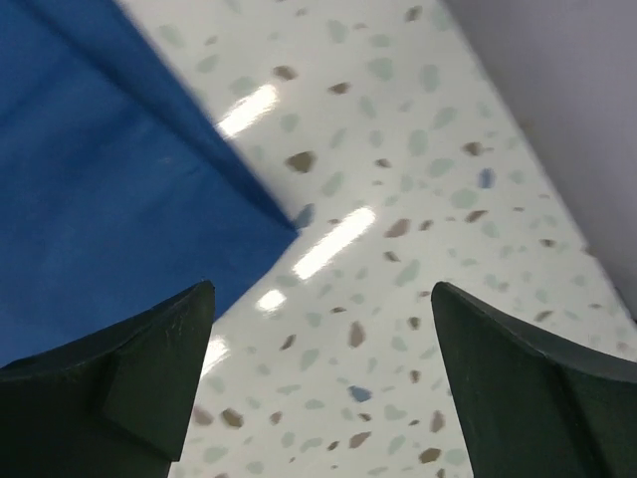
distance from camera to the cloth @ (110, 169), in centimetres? ~24.1 cm
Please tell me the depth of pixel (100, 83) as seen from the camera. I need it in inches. ~9.0 in
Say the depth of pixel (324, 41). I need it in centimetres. ~25.3 cm
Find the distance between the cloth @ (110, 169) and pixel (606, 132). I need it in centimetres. ~34.1 cm
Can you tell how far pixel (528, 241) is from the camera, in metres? ~0.324 m
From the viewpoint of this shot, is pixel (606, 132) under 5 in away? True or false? False
